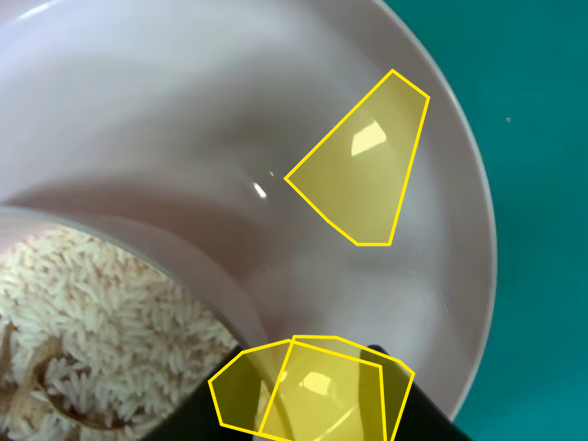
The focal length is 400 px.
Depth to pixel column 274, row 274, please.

approx. 4.8 inches

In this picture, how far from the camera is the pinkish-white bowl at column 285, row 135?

approx. 4.6 inches

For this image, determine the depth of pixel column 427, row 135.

approx. 4.5 inches

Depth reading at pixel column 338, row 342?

approx. 4.9 inches

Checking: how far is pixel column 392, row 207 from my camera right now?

approx. 4.6 inches

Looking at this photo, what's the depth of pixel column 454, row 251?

approx. 4.7 inches

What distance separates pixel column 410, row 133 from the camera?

approx. 4.5 inches

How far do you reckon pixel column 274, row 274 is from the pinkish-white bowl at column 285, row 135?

approx. 1.7 inches

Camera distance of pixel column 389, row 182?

approx. 4.6 inches

